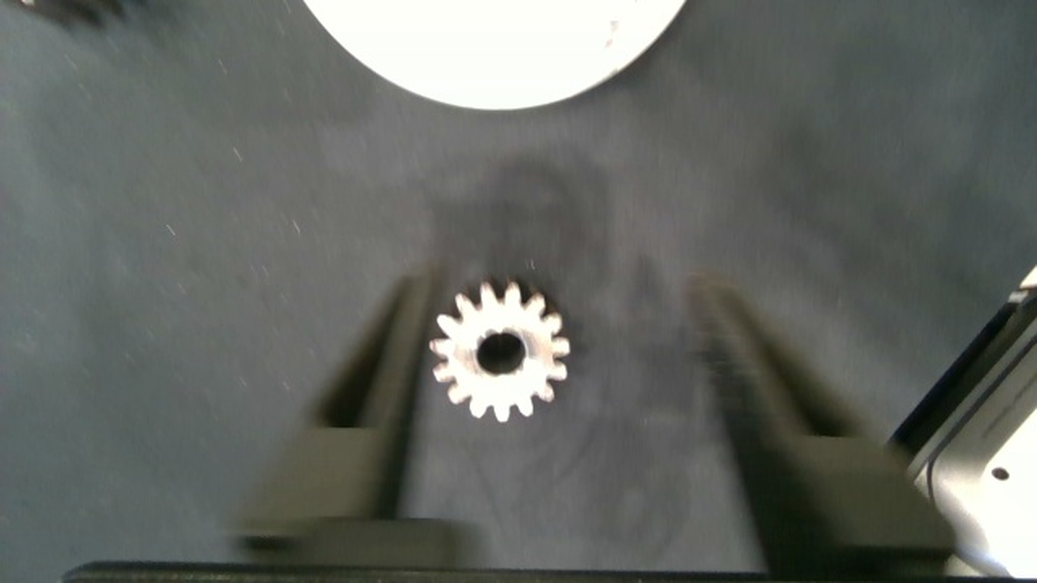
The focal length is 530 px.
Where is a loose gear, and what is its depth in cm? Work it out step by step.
Pixel: (499, 350)
Opposite edges: (434, 367), (557, 337)
Size in the image = √((557 - 434)² + (367 - 337)²) = 127 px
True size ≈ 4.2 cm
Distance = focal length × true size / size in the image = 530 × 4.2 / 127 = 17.5 cm
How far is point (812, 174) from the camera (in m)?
0.183
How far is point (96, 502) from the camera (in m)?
0.183
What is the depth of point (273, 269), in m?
0.174
